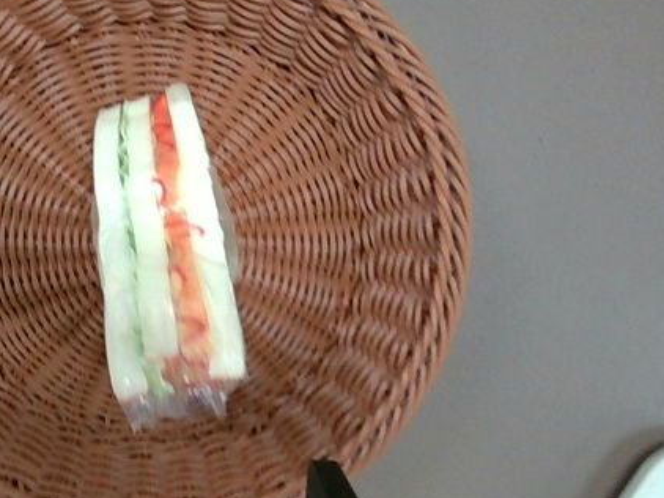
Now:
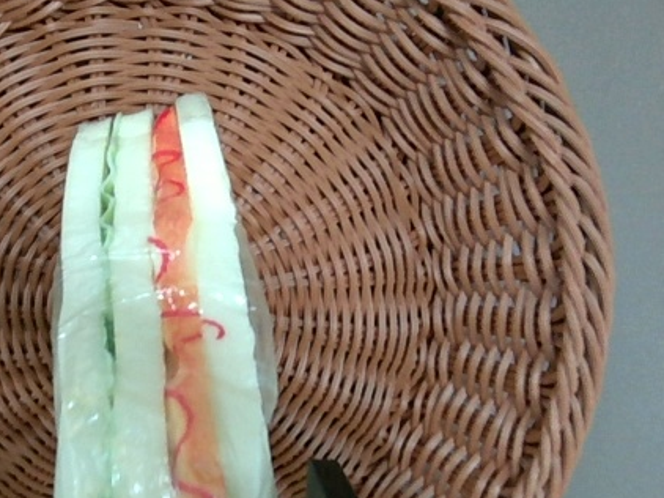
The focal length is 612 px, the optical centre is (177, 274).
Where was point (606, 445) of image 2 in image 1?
[502, 328]
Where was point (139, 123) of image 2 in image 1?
[141, 106]
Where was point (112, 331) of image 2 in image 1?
[133, 236]
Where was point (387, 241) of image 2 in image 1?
[324, 181]
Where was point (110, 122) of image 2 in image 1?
[120, 107]
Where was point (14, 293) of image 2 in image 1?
[58, 235]
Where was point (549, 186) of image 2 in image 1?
[422, 132]
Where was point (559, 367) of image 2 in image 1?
[438, 257]
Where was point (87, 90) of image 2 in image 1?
[102, 85]
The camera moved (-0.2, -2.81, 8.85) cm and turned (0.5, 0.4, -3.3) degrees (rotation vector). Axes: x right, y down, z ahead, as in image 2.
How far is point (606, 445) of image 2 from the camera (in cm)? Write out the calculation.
In image 1: (502, 328)
Lens distortion: small
Corrected for the turn = (502, 328) rotated by (-0.5, -0.4, 3.3) degrees = (493, 352)
Disparity in x = 493 - 606 = -113 px
Pixels from centre = 493 - 177 = 316 px
Depth = (focal length · move right - pixels from centre · move ahead) / disparity = (612 · (-0.2) - 316 · 8.85) / (-113) = (-122.4 - 2796.6) / (-113) = -2919 / (-113) = 25.8 cm
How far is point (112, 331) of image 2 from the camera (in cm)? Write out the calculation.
In image 1: (133, 236)
Lens distortion: small
Corrected for the turn = (133, 236) rotated by (-0.5, -0.4, 3.3) degrees = (131, 239)
Disparity in y = 239 - 331 = -92 px
Pixels from centre = 239 - 274 = -35 px
Depth = (focal length · move down - pixels from centre · move ahead) / disparity = (612 · (-2.81) - (-35) · 8.85) / (-92) = (-1719.72 - (-309.75)) / (-92) = -1409.97 / (-92) = 15.3 cm
